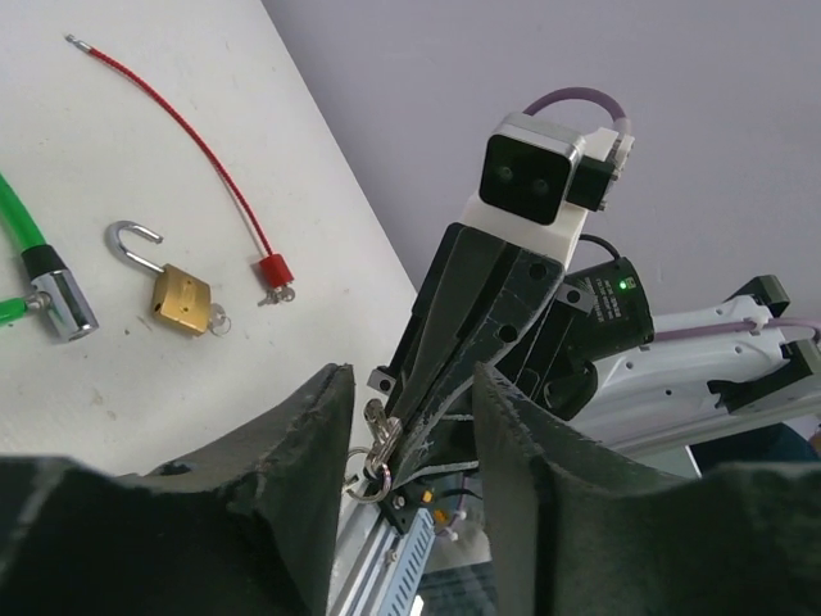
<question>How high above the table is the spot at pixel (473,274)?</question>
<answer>246 mm.</answer>
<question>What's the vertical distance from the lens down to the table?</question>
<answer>306 mm.</answer>
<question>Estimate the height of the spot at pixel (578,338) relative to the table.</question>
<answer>266 mm.</answer>
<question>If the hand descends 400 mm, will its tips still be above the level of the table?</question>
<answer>No.</answer>
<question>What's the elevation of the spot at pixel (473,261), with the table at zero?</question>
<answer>248 mm.</answer>
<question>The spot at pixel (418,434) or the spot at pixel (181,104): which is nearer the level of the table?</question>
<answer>The spot at pixel (181,104).</answer>
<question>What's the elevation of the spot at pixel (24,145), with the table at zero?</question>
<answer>0 mm.</answer>
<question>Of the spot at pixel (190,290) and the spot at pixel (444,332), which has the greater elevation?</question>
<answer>The spot at pixel (444,332).</answer>
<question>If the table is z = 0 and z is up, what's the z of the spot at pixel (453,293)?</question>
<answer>237 mm.</answer>
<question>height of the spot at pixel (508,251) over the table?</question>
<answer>262 mm.</answer>
